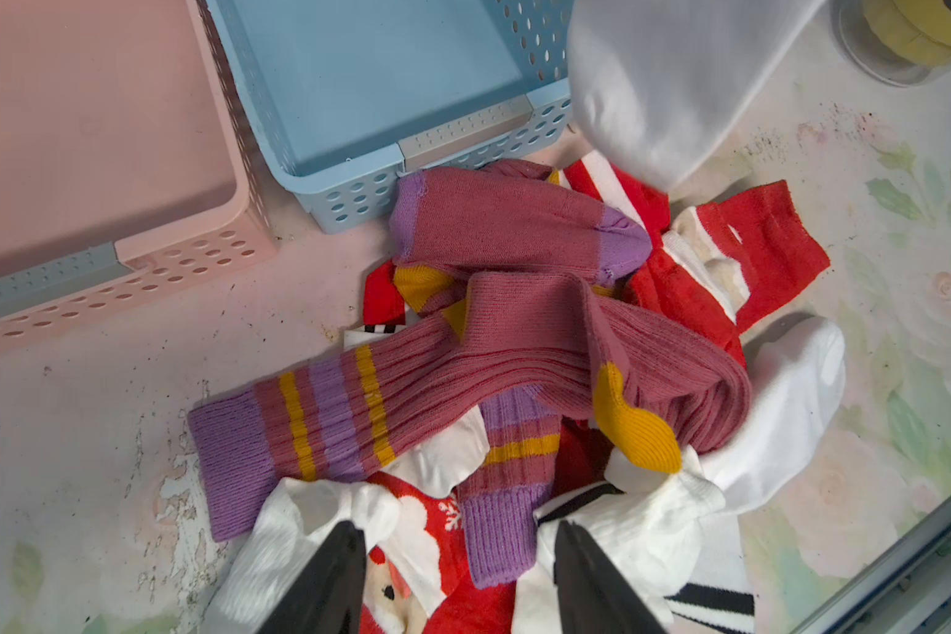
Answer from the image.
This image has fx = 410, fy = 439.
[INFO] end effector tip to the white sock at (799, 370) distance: 28 centimeters
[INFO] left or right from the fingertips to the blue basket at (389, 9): left
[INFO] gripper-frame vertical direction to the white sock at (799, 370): down
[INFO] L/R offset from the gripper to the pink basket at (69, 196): left 26 centimeters
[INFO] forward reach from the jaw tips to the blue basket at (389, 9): 34 centimeters
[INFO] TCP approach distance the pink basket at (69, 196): 21 centimeters
